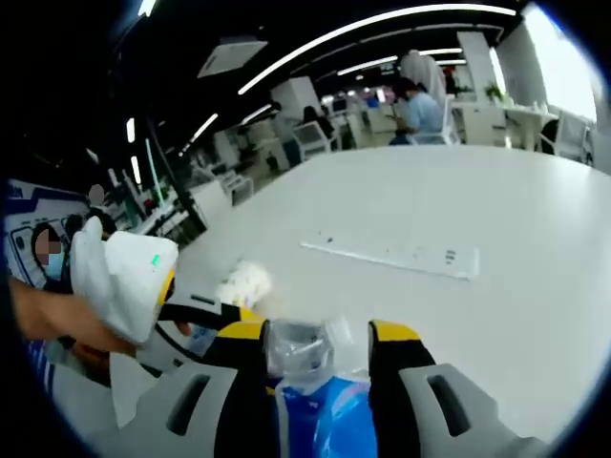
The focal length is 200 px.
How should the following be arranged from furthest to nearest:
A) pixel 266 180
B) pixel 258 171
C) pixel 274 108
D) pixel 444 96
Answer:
pixel 258 171 → pixel 266 180 → pixel 274 108 → pixel 444 96

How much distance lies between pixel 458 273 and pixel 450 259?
27 millimetres

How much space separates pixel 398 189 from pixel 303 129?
248.9 centimetres

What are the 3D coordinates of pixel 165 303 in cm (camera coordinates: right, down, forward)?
(-13.1, 6.3, 13.3)

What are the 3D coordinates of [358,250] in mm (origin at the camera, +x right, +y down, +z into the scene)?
(66, 28, 302)

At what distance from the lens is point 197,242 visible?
0.591 meters

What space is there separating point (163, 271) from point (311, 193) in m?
0.495

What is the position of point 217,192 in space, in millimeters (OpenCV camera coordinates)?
(-966, -394, 1803)

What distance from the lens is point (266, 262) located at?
0.360m

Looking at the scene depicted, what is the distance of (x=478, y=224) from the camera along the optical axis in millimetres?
240

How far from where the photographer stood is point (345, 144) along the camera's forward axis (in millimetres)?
3032

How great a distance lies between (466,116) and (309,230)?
8.950ft

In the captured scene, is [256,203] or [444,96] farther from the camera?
[444,96]

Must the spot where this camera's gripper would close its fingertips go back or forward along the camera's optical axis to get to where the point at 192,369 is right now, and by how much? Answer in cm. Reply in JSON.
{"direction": "back", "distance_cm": 8.0}

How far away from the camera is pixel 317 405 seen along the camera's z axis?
10.5 centimetres

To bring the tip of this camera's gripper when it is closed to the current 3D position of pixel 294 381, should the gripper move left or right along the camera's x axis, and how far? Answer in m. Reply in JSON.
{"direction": "left", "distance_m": 0.027}

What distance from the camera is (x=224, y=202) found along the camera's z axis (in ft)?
6.144

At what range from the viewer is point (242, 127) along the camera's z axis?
4502 millimetres

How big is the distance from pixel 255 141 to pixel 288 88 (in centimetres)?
165.0

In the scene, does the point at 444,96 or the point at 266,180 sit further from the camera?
the point at 266,180

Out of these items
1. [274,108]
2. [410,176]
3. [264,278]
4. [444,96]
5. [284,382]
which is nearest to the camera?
[284,382]

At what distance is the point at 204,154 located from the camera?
4.349m

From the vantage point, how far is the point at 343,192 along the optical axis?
1.635 feet

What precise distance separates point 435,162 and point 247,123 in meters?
5.240

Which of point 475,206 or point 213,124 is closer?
point 475,206

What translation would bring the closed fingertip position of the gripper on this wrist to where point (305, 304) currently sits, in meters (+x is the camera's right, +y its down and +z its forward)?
(-0.023, 0.039, 0.123)

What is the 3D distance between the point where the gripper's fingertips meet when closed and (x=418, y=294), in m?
0.131
